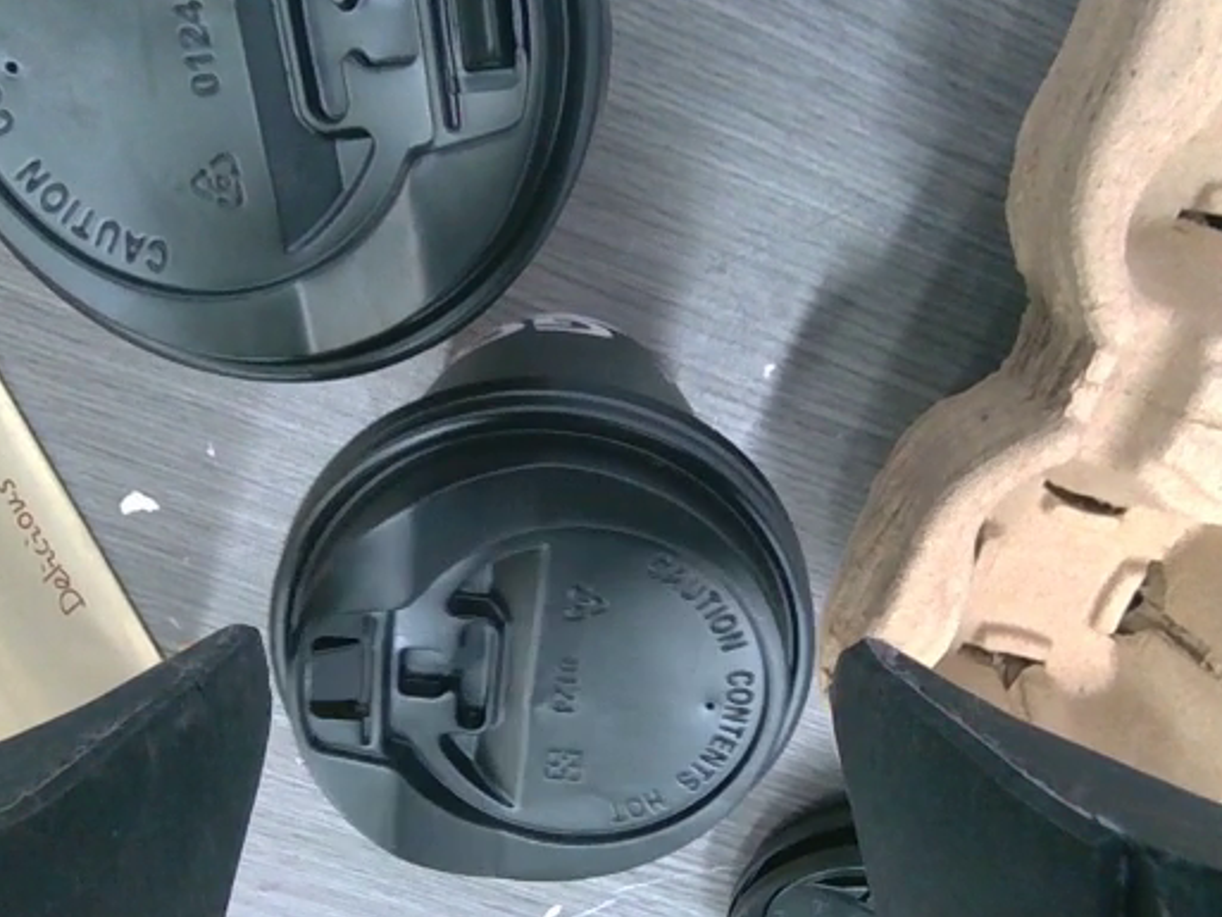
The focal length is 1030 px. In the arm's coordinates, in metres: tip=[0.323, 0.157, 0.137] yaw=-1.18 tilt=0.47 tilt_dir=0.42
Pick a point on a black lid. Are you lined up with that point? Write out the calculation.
Black lid: pixel (541, 613)
Spot straight below the gripper: (548, 634)
Offset right in the picture ≈ -0.001 m
Offset up in the picture ≈ 0.004 m
Picture right, in the arm's axes = (cos(yaw), sin(yaw)) = (cos(-1.18), sin(-1.18)) = (0.381, -0.925)
Picture up, in the arm's axes = (-sin(yaw), cos(yaw)) = (0.925, 0.381)
Move = offset right × picture right + offset up × picture up = -0.001 × (0.381, -0.925) + 0.004 × (0.925, 0.381) = (0.003, 0.002) m
Target = tip + move = (0.323, 0.157) + (0.003, 0.002) = (0.326, 0.159) m
Length of the move = √(0.003² + 0.002²) = 0.004 m
Lined up (within 0.02 m)? 0.004 < 0.02, so yes
